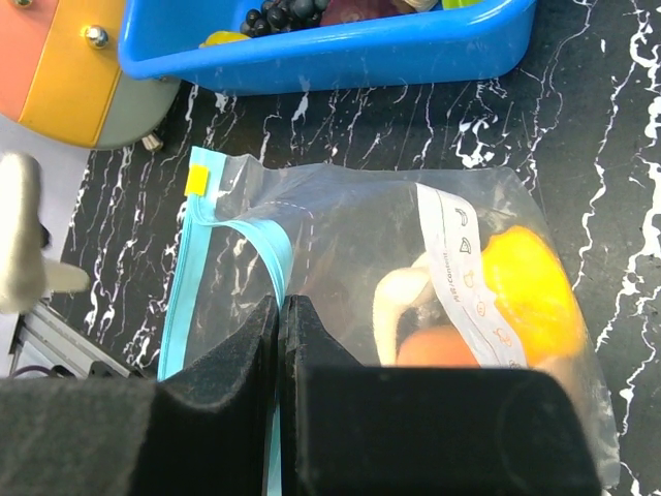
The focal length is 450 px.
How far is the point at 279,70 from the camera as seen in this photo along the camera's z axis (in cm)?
39.3

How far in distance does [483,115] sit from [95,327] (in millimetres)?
546

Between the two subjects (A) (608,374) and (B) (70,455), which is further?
(A) (608,374)

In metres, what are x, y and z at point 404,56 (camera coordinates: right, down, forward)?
(0.054, -0.141, 0.332)

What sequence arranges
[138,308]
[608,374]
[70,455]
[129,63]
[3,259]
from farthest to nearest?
1. [138,308]
2. [129,63]
3. [608,374]
4. [3,259]
5. [70,455]

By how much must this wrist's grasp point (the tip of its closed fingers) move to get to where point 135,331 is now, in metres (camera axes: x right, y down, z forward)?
(-0.231, 0.087, 0.405)

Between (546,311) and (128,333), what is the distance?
0.485 m

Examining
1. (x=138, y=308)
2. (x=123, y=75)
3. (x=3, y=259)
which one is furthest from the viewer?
(x=138, y=308)

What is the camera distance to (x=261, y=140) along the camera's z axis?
1.611ft

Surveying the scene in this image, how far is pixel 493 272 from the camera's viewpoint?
0.286 metres

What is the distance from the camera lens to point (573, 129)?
0.337 meters

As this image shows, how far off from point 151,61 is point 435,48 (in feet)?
0.854

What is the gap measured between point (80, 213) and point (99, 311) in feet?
0.536

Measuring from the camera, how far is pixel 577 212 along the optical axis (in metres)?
0.327

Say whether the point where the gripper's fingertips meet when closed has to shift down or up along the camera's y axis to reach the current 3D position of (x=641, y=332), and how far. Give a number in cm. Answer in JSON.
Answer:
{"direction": "down", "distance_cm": 3.6}

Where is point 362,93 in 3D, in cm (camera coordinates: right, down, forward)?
(3.0, -14.8, 43.4)

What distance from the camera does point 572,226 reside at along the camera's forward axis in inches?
12.91

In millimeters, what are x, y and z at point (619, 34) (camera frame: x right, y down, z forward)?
(207, -153, 331)

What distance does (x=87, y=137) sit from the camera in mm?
477

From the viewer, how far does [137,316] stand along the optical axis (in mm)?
554

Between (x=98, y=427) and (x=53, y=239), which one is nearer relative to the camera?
(x=98, y=427)

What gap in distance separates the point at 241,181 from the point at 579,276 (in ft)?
0.811

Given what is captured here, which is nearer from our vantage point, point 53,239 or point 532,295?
point 532,295

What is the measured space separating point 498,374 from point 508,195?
0.344 m

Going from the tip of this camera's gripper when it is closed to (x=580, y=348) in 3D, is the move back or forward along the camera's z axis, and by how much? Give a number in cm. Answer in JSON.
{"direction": "forward", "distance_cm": 14.6}

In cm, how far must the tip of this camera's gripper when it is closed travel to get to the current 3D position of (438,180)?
26.4

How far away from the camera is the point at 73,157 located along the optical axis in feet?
2.216
